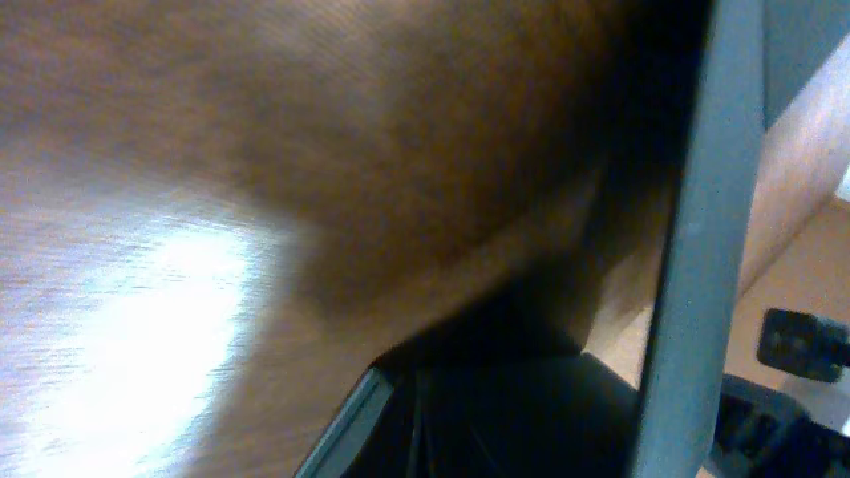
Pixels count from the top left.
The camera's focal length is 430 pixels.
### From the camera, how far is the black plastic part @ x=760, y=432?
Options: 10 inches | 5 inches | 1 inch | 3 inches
10 inches

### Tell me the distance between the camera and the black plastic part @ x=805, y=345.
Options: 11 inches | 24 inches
11 inches

